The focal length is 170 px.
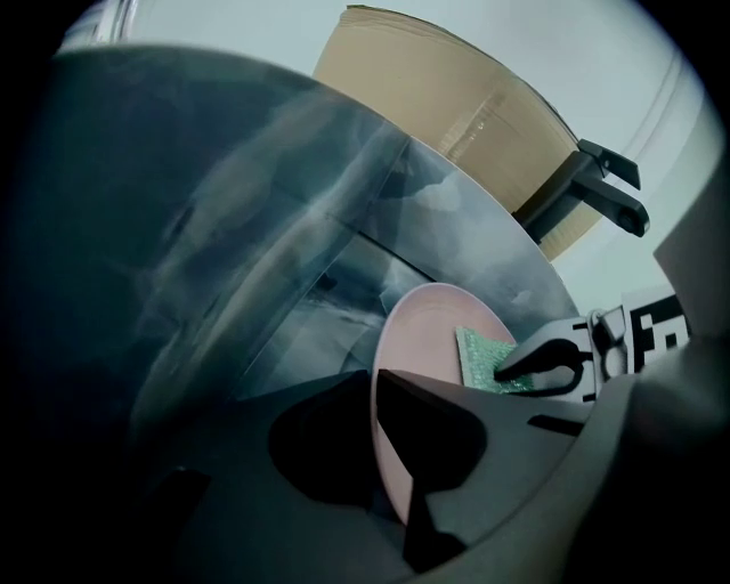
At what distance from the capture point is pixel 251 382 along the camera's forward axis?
0.268ft

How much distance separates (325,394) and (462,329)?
162 mm

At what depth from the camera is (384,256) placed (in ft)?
0.72

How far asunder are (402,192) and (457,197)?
2.31 inches

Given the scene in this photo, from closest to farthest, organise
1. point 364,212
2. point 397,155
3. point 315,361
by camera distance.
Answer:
point 315,361, point 397,155, point 364,212

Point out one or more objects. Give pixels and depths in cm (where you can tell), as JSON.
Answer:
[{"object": "plate", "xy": [429, 337], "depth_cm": 15.3}, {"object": "green ribbed scrubber", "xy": [483, 356], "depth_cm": 15.8}, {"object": "black faucet", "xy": [592, 188]}]

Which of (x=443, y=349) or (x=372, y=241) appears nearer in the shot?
(x=443, y=349)

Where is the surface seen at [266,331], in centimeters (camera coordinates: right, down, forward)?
(-5.7, 2.4, 8.8)

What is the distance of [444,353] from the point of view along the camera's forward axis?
0.15 m

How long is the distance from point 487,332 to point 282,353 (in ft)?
0.71

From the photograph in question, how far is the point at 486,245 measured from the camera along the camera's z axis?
0.569 ft

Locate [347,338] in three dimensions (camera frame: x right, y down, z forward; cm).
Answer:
(-1.5, 3.8, 13.0)

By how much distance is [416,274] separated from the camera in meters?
0.23

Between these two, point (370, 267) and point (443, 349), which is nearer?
point (443, 349)

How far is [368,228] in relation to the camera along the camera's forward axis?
0.21m

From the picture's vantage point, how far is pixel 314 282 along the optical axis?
0.14m

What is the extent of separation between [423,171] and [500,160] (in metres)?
0.18

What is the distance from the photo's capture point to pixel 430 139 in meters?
0.21
